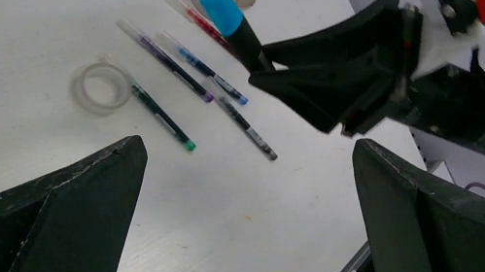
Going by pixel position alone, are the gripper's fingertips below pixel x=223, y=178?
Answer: no
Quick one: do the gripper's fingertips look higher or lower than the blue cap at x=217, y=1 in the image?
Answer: lower
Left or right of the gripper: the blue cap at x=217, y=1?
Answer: left
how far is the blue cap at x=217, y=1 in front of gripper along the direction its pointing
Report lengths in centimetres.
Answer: 13.5
